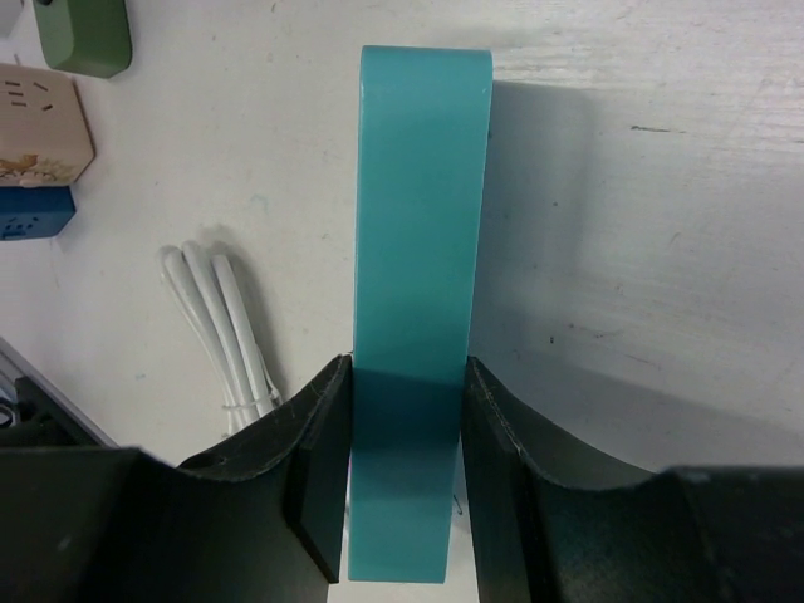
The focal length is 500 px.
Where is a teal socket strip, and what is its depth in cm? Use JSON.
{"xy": [425, 99], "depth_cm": 11.0}
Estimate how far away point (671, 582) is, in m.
0.034
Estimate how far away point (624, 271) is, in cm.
14.0
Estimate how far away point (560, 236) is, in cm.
14.9
